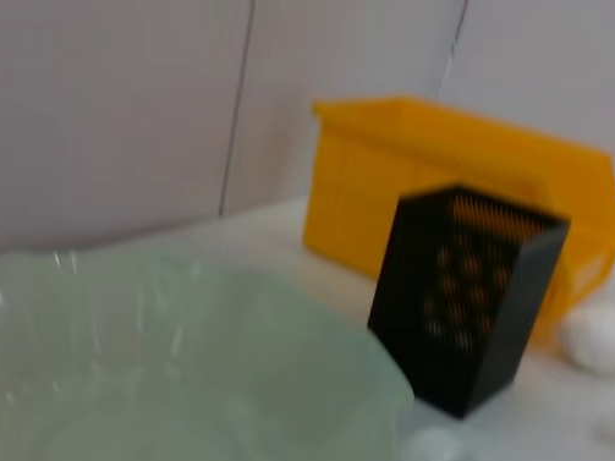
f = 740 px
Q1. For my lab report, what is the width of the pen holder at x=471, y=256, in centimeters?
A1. about 9.4 cm

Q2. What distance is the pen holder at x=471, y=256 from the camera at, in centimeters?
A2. about 38.0 cm

